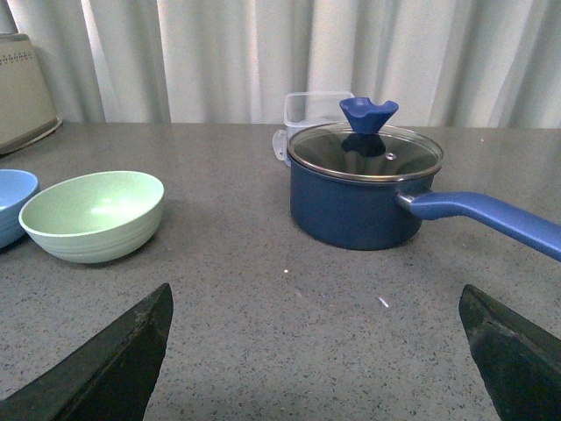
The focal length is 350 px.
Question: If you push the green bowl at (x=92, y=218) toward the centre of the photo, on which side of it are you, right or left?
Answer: Left

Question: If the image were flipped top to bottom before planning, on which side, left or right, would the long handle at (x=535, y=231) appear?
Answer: Right

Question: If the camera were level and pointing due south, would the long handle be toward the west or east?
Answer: West

